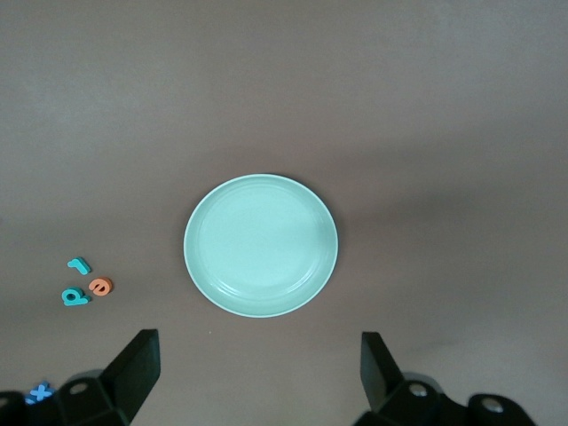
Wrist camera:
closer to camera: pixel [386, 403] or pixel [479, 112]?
Pixel [386, 403].
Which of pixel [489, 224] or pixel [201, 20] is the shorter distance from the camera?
Pixel [201, 20].
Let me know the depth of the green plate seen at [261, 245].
46.6 cm.
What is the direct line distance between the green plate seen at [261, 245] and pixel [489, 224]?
32.3 cm.
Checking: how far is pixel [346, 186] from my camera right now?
45.5 cm.
